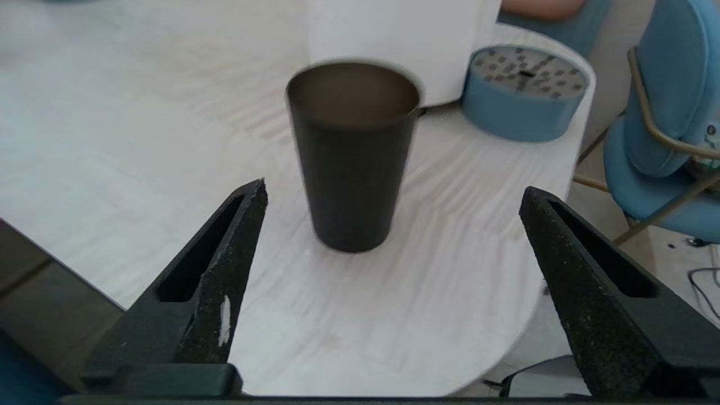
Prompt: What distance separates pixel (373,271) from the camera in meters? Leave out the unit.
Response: 0.273

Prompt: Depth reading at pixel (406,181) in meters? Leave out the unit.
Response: 0.347

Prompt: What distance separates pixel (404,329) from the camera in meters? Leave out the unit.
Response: 0.240

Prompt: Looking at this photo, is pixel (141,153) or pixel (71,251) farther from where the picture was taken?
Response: pixel (141,153)

